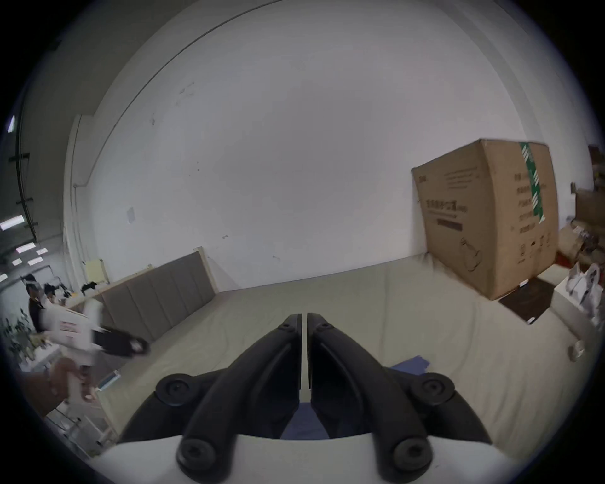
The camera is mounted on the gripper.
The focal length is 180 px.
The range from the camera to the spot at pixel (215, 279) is 128.0 cm.
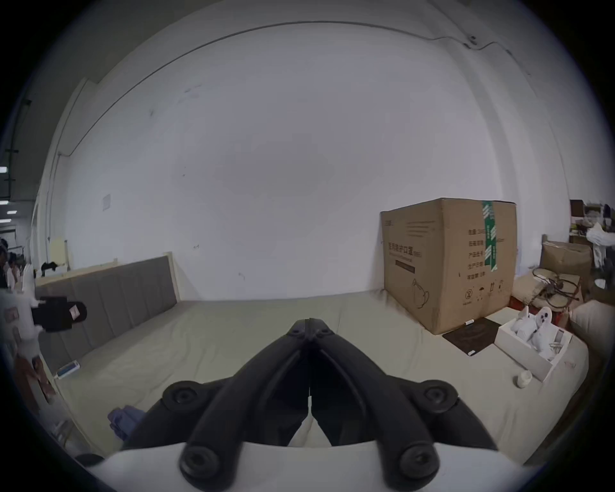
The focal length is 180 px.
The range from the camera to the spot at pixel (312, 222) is 110.4 cm.
